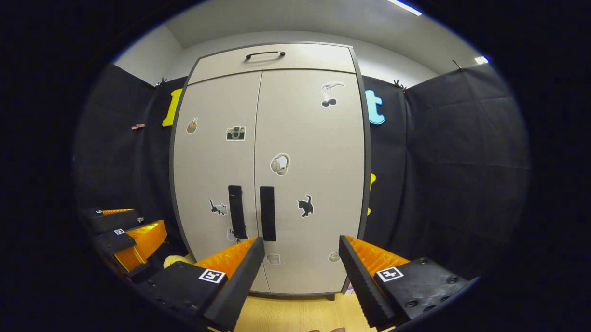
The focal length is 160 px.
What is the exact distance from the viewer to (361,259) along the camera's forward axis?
0.299 feet

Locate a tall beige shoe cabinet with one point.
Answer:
(304, 151)

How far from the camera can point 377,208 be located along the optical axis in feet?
2.237

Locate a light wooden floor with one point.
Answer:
(299, 314)

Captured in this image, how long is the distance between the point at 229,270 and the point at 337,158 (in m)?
0.313

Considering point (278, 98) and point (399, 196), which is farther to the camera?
point (399, 196)

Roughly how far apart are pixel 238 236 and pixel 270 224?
11.1cm

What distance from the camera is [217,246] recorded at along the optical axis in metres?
0.391

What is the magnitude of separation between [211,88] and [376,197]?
85.0 cm

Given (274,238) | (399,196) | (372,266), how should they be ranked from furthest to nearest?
(399,196) → (274,238) → (372,266)

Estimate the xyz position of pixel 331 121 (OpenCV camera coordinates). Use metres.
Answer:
(0.083, -0.118, 0.337)

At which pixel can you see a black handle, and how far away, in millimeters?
(265,54), 342 millimeters

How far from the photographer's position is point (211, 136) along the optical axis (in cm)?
35.8

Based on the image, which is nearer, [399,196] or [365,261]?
[365,261]

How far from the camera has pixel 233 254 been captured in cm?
10.5

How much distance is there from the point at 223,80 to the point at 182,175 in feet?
1.108

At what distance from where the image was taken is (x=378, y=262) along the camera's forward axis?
0.081 metres

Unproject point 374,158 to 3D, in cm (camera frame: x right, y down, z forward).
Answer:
(38.5, -4.2, 68.4)

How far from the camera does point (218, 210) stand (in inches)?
14.62

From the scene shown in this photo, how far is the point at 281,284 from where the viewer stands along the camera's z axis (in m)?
0.367
